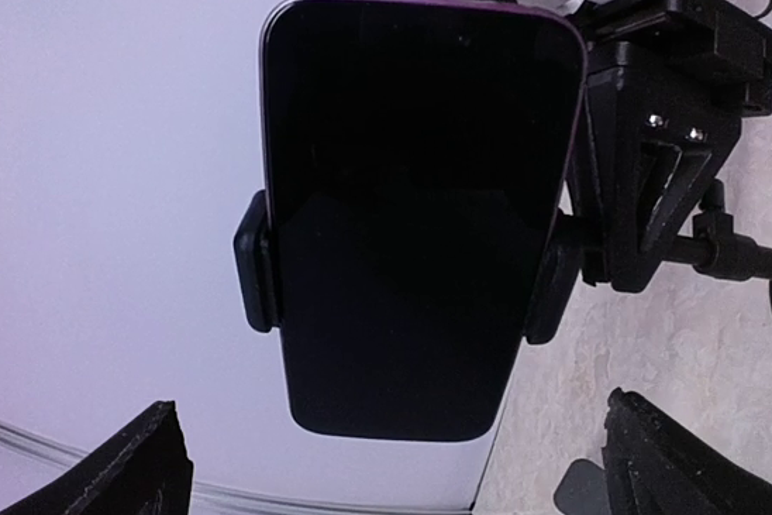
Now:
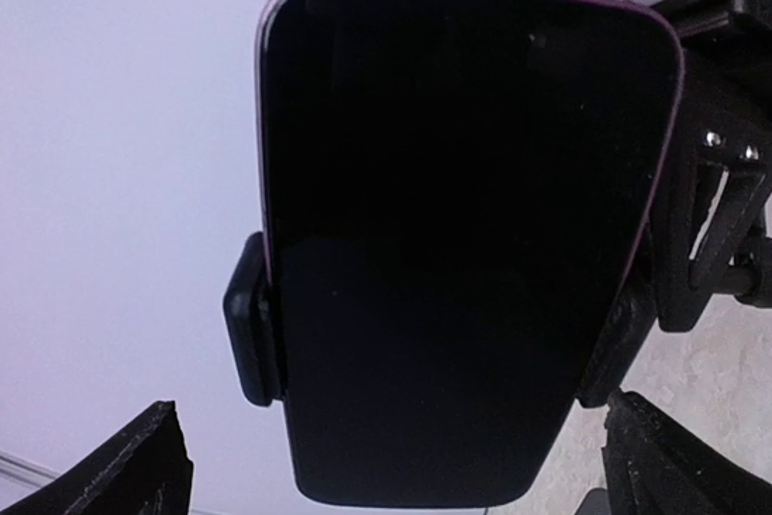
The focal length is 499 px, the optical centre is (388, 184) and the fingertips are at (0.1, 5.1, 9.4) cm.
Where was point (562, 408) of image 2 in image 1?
[513, 345]
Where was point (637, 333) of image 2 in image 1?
[565, 276]
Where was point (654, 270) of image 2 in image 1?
[605, 235]
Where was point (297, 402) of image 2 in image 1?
[292, 334]
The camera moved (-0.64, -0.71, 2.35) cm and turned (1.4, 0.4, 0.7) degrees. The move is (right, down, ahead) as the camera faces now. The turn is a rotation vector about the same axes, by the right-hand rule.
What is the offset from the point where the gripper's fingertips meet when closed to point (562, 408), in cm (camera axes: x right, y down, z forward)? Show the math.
Match in image 1: (513, 345)
Lens distortion: too large to triangulate
Depth ≈ 10.6 cm
Right of the camera ≈ 4.2 cm
Down from the camera ≈ 5.4 cm
From the fingertips = (right, down, depth) − fingertips = (4.2, 5.4, 10.6) − (0.1, 5.1, 9.4) = (4.1, 0.3, 1.2) cm
Would closing now pinch that exact spot? maybe
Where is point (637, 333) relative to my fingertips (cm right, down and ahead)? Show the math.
Match in image 1: (565, 276)
Lens distortion: too large to triangulate
Depth ≈ 9.2 cm
Right of the camera ≈ 5.2 cm
Down from the camera ≈ 3.1 cm
From the fingertips = (right, down, depth) − fingertips = (5.2, 3.1, 9.2) − (0.1, 5.1, 9.4) = (5.1, -2.0, -0.2) cm
Would closing now pinch that exact spot? no
